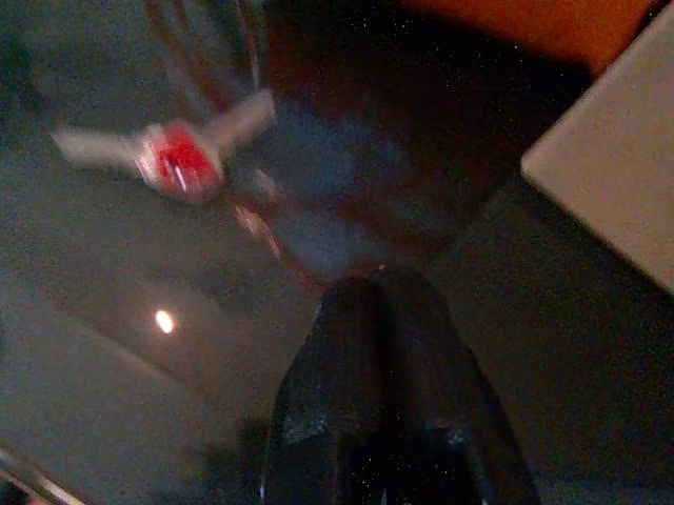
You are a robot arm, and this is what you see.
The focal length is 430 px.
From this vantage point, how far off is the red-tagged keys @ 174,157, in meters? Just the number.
0.147

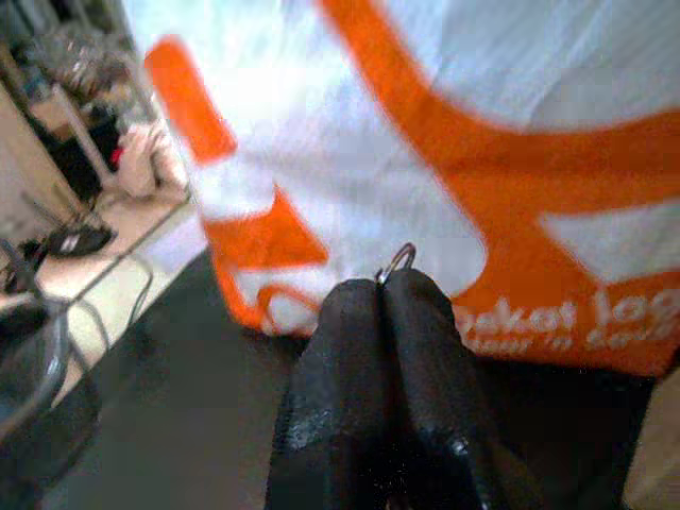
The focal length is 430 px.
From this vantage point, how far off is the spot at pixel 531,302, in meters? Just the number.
0.187

